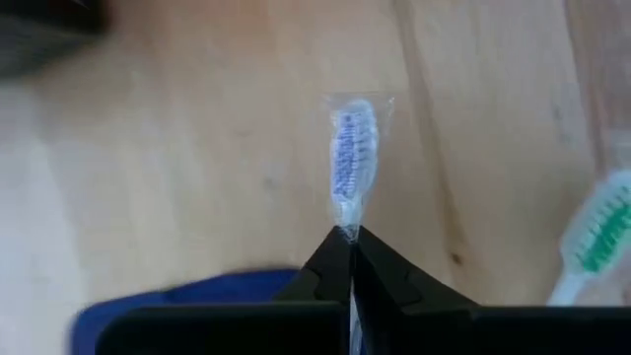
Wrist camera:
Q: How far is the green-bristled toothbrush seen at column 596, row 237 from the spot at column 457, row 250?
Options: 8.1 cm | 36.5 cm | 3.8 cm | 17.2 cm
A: 3.8 cm
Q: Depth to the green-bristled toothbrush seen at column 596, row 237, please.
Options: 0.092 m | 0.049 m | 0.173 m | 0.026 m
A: 0.092 m
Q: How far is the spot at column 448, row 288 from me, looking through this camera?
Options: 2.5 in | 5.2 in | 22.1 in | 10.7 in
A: 2.5 in
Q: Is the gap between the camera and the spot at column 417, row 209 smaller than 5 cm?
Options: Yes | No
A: No
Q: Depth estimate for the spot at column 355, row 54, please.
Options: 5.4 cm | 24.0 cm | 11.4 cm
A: 11.4 cm
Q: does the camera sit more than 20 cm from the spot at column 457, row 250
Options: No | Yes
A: No
